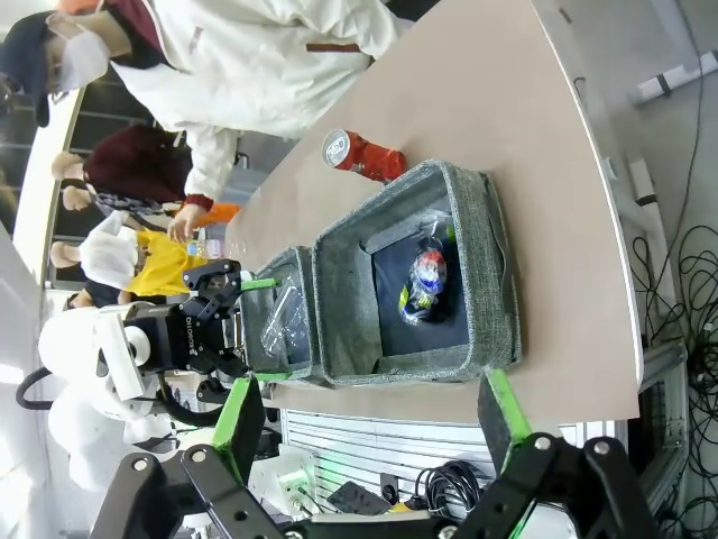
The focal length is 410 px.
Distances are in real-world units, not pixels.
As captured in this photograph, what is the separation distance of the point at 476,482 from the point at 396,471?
235mm

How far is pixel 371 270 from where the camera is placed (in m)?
0.616

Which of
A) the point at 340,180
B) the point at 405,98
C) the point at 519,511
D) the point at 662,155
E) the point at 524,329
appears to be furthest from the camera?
the point at 662,155

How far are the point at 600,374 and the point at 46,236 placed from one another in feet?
20.684

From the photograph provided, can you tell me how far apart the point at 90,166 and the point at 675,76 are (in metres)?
2.535

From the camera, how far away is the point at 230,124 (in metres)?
0.885

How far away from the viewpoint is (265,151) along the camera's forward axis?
3.058 metres

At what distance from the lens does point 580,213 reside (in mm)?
354

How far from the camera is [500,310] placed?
38.9 centimetres

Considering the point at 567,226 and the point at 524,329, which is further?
the point at 524,329

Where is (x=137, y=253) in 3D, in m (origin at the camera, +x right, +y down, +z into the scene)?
(-1.483, -0.163, 2.423)

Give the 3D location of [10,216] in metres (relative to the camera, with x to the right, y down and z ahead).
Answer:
(-4.840, -0.851, 4.074)

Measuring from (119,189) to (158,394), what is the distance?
202.0cm

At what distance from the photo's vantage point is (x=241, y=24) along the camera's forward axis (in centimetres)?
68.6

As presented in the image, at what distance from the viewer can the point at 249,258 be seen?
112.9 centimetres

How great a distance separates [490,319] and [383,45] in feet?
2.151

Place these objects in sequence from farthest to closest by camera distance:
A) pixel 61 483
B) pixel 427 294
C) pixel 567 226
pixel 61 483 → pixel 427 294 → pixel 567 226

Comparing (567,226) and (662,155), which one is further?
(662,155)

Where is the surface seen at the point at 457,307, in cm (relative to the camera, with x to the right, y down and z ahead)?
(11.6, 3.5, 47.5)

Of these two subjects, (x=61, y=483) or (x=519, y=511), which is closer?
(x=519, y=511)

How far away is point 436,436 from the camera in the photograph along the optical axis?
0.693 metres

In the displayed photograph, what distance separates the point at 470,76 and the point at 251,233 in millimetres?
806

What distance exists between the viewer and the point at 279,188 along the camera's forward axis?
96.7cm
